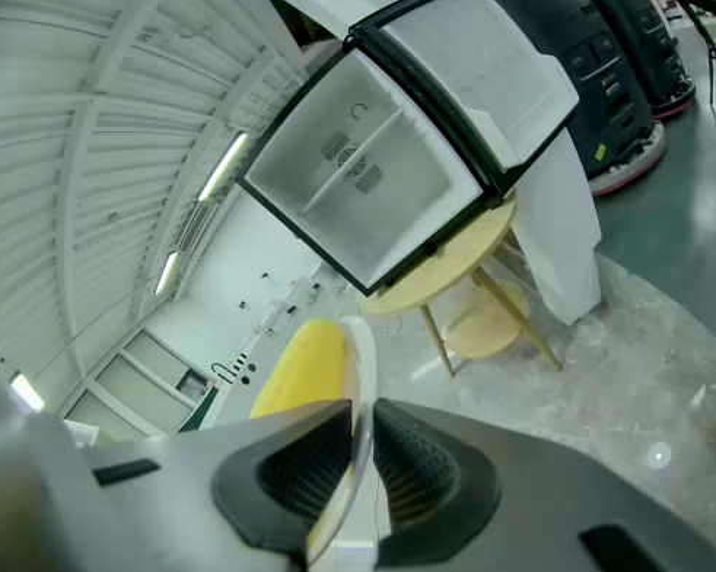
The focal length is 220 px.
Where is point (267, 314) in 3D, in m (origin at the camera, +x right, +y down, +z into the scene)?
(-2.163, 0.666, 5.045)

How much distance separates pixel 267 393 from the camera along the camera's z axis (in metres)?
0.122

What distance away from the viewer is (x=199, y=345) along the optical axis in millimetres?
4704

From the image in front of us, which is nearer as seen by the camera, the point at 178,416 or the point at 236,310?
the point at 178,416

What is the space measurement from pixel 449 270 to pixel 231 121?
3235 millimetres

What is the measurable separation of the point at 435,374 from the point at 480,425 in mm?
1205

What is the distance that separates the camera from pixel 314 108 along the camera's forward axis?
45.5 centimetres

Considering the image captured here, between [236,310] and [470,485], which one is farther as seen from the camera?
[236,310]

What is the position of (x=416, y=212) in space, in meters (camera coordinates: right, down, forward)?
(0.188, -0.240, 0.685)

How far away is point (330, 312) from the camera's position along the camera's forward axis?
10.384 feet

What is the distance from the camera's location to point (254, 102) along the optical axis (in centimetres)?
246.5

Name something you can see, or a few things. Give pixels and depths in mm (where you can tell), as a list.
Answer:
- plate (365,359)
- corn (298,368): 128 mm

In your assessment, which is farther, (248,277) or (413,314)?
(248,277)

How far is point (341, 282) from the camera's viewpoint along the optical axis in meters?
3.665

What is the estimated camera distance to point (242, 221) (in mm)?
4067

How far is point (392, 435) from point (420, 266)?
20.17 inches

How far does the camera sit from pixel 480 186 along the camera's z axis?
448mm

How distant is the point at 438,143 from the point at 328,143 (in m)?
0.332
